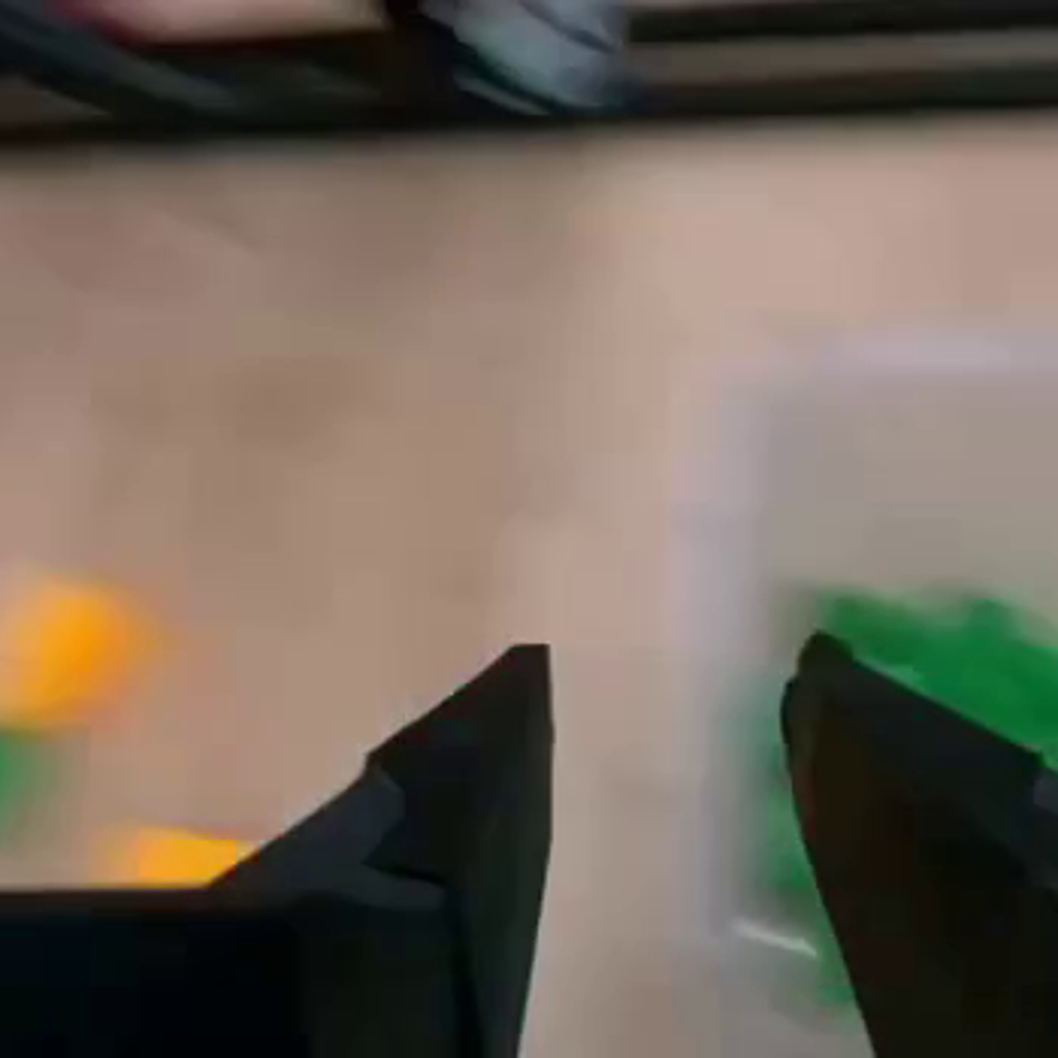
estimated width of the small yellow block at (x=74, y=633) - 2.0 inches
